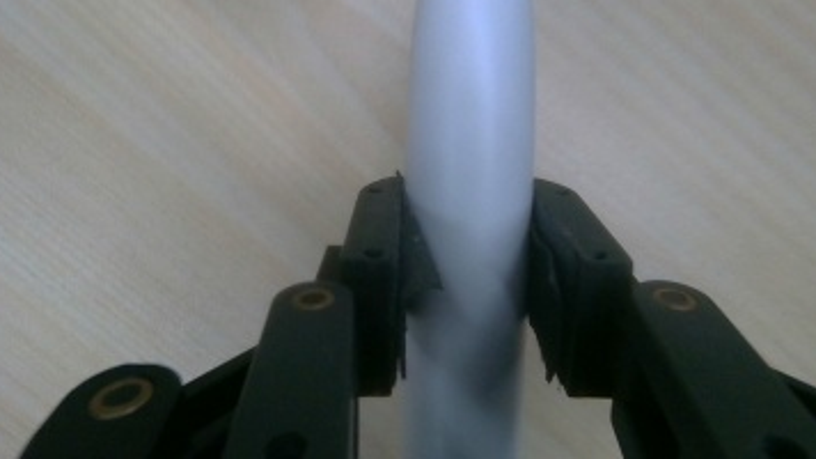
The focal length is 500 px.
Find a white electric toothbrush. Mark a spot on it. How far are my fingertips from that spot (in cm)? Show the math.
Where the fingertips would meet: at (455, 212), depth ≈ 11.2 cm
White electric toothbrush: at (471, 115), depth ≈ 8.5 cm
Ahead = object depth − fingertip depth = 8.5 − 11.2 = -2.7 cm
Right of the fingertips ≈ 0.1 cm
Down from the fingertips ≈ -1.8 cm
Total distance = √(ahead² + right² + down²) = √((-2.7)² + 0.1² + (-1.8)²) = 3.2 cm
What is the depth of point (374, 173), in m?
0.151
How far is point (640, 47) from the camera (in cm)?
15.2
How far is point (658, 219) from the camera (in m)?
0.154
